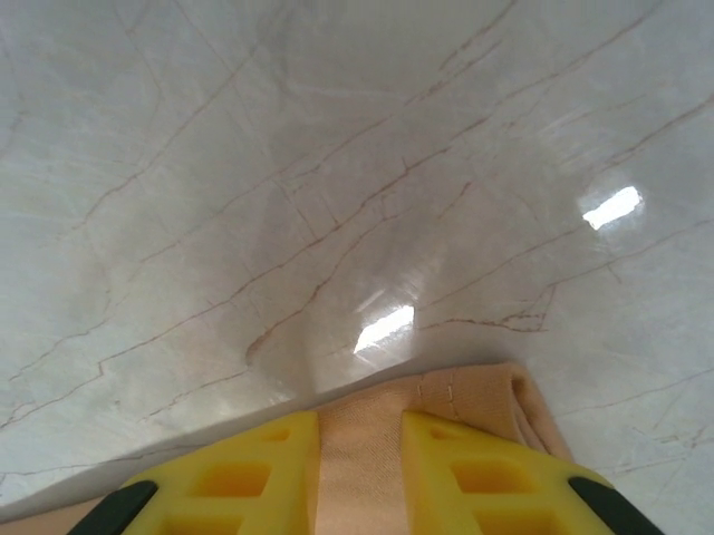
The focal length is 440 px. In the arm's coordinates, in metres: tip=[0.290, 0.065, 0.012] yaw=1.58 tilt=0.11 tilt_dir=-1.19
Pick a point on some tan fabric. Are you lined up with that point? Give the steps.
Tan fabric: pixel (494, 398)
Going straight down, the gripper lands at: (359, 432)
Error right in the image: about 0.025 m
Error up in the image: about 0.016 m
Image right, in the arm's axes = (cos(yaw), sin(yaw)) = (cos(1.58), sin(1.58)) = (-0.009, 1.000)
Image up, in the arm's axes = (-sin(yaw), cos(yaw)) = (-1.000, -0.009)
Move = error right * image right + error up * image up = 0.025 * (-0.009, 1.000) + 0.016 * (-1.000, -0.009) = (-0.016, 0.025) m
Target = tip + move = (0.290, 0.065) + (-0.016, 0.025) = (0.274, 0.090) m
Distance to move = sqrt((-0.016)^2 + 0.025^2) = 0.030 m
Lined up (within 0.02 m)? 0.030 >= 0.02, so no
